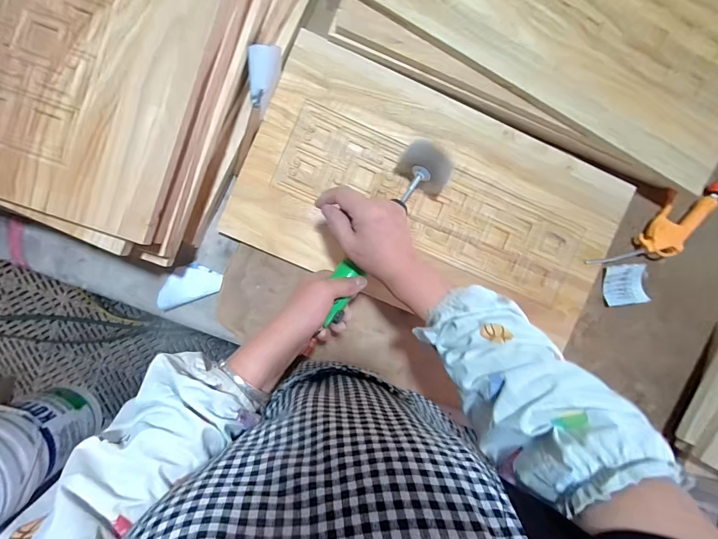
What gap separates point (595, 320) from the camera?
0.546m

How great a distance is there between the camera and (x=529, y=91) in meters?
0.472

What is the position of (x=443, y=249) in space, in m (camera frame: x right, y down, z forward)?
(0.130, -0.030, 0.516)

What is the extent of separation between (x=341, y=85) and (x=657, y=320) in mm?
636

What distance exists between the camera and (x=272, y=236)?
1.645 ft

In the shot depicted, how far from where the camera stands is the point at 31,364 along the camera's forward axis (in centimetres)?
120.7

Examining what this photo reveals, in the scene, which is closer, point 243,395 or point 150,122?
point 243,395

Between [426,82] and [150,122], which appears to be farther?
[426,82]

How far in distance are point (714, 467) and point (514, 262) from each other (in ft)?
1.365

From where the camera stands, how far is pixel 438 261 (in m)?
0.516

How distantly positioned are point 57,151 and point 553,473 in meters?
0.547

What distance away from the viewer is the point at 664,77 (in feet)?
1.540

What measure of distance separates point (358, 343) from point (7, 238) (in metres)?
0.550

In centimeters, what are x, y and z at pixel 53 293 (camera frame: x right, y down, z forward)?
(-109.6, 8.7, 119.3)

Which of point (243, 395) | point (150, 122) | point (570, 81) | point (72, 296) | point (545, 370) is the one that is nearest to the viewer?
point (545, 370)

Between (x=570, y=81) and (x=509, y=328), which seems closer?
(x=509, y=328)

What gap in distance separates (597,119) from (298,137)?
0.422m

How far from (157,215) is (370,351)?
1.138ft

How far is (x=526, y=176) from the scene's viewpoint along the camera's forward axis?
0.517 meters

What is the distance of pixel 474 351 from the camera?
315 millimetres

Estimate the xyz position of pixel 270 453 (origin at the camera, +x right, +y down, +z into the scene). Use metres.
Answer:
(-0.061, 0.127, 0.229)

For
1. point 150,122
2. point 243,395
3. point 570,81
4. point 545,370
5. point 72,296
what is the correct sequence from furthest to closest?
point 72,296 > point 570,81 > point 150,122 > point 243,395 > point 545,370

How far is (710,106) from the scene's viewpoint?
47.5cm
